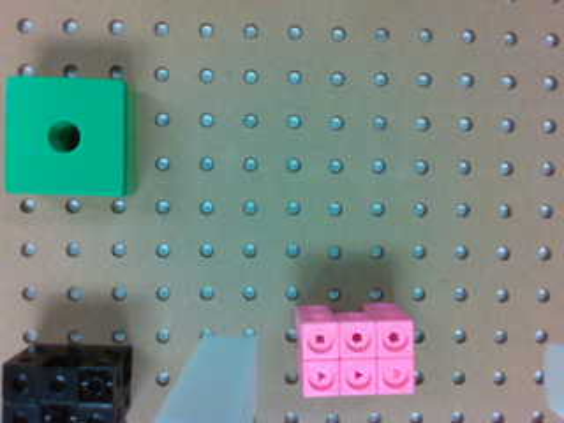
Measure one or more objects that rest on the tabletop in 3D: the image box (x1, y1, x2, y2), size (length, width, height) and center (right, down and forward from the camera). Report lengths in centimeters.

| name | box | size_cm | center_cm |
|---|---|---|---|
| black plastic block | [79, 347, 132, 404] | [2.1, 2.1, 3.7] | [-9.4, 8.7, 30.0] |
| pink plastic block | [296, 305, 338, 361] | [2.1, 2.1, 4.1] | [1.8, 6.5, 30.2] |
| pink plastic block | [363, 303, 414, 358] | [2.2, 2.0, 4.0] | [5.8, 6.4, 30.4] |
| green block | [5, 76, 136, 196] | [6.1, 6.0, 3.1] | [-11.0, -3.9, 29.5] |

